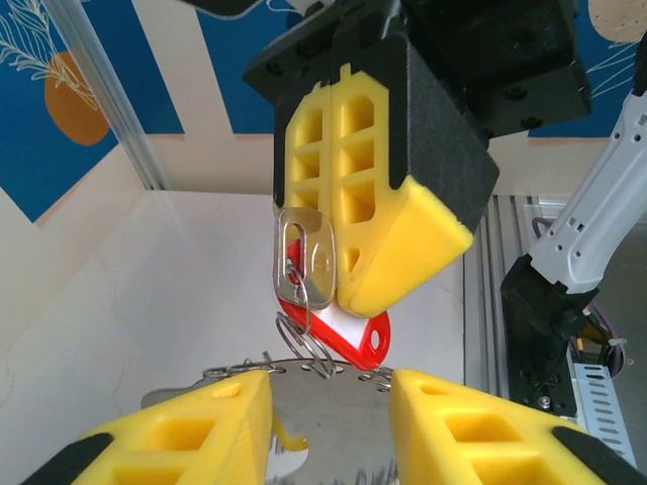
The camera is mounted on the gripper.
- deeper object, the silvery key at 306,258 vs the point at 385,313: the point at 385,313
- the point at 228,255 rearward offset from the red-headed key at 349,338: 62.5 cm
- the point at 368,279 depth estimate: 10.1 cm
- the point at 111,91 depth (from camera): 77.2 cm
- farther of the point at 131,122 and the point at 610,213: the point at 131,122
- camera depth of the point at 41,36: 65.6 cm
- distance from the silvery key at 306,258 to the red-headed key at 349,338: 2.6 cm
